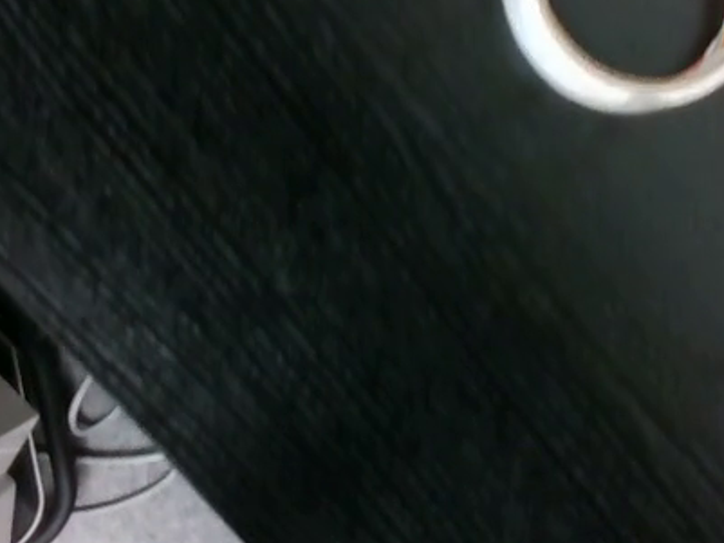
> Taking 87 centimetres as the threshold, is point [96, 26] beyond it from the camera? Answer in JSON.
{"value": false}
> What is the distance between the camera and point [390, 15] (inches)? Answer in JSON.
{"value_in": 14.6}
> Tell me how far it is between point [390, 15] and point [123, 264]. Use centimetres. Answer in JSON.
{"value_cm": 12.2}
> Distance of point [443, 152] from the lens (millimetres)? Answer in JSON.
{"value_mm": 376}
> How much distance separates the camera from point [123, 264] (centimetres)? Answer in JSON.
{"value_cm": 35.6}
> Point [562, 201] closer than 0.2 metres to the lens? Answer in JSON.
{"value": false}
